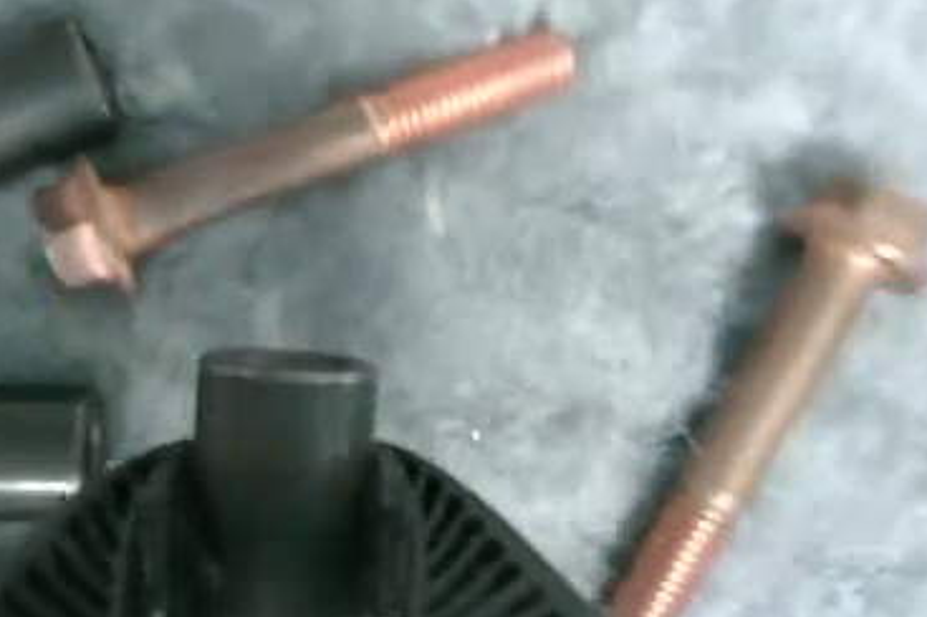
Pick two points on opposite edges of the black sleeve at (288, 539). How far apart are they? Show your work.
True size ≈ 2.3 cm
Opposite edges: (169, 531), (378, 546)
Size in the image = √((378 - 169)² + (546 - 531)²) = 210 px
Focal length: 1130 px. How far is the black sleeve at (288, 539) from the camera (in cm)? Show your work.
Distance from the camera = focal length × true size / size in the image = 1130 × 2.3 / 210 = 12.4 cm
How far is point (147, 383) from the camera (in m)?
0.151
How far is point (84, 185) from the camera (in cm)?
14.1
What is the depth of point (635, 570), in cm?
14.6
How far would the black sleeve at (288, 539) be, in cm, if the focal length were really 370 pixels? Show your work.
Distance from the camera = focal length × true size / size in the image = 370 × 2.3 / 210 = 4.1 cm
